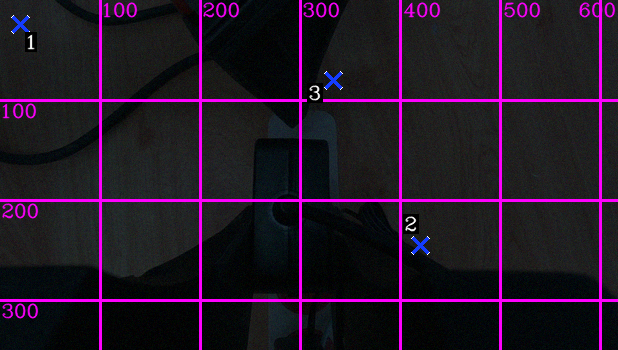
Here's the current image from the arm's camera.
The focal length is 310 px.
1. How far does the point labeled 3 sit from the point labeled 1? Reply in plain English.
distance from the point labeled 1 to the point labeled 3 is roughly 23.5cm
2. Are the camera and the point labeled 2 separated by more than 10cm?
yes
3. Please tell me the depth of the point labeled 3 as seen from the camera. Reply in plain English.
As far as I can tell, the point labeled 3 is 24.7cm from the camera.
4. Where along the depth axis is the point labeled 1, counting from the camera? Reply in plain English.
From where the picture was taken, the point labeled 1 is about 22.9cm away.
